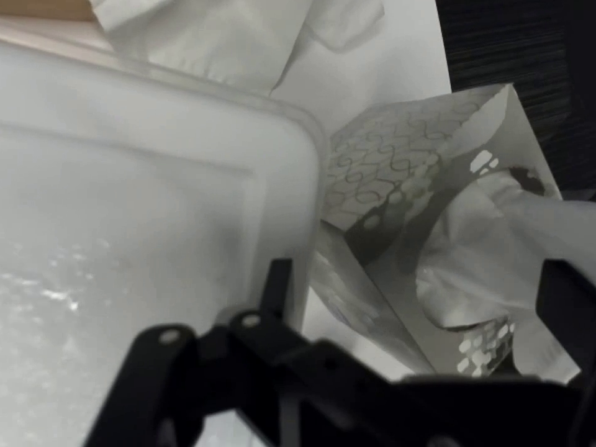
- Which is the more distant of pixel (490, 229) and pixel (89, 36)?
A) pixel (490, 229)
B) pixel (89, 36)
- B
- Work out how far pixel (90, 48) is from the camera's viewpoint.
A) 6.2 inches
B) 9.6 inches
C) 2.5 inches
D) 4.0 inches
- B
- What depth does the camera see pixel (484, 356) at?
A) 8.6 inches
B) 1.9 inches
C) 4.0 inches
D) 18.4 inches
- A
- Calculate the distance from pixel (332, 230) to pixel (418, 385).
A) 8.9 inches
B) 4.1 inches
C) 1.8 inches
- B
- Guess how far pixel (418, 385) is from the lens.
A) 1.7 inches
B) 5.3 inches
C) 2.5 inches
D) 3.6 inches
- D
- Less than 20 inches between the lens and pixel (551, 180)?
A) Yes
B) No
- A
